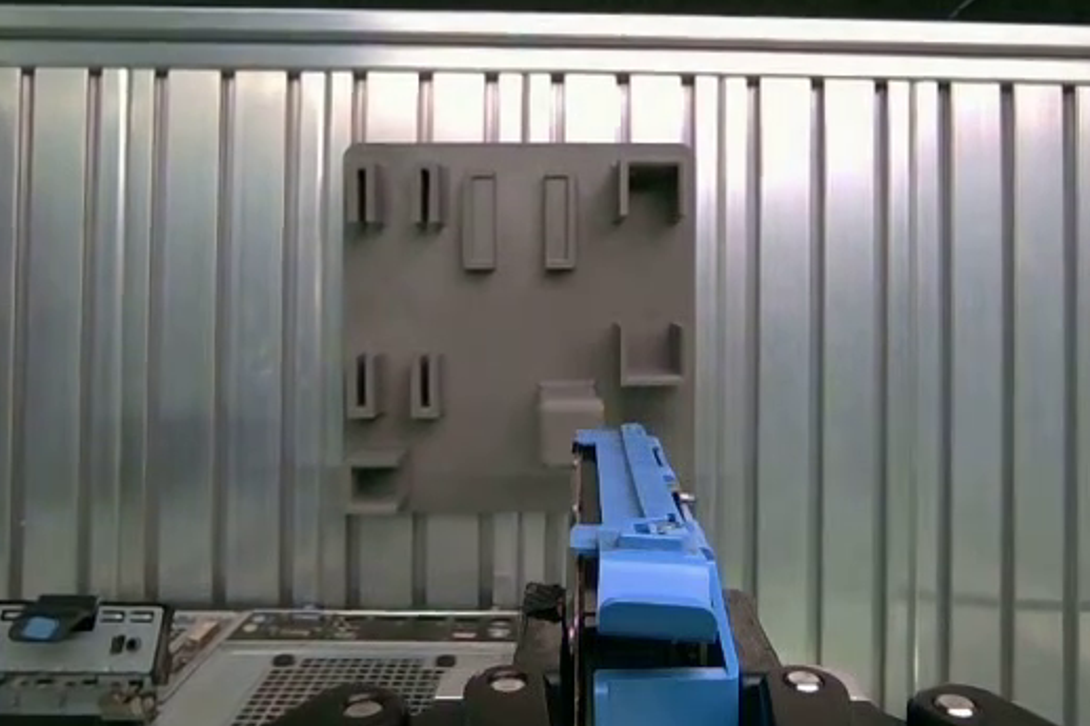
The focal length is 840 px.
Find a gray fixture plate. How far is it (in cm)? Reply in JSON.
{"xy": [518, 276], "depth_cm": 48.8}
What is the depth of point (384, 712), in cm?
9.9
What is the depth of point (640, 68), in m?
0.51
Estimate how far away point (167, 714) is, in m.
0.36
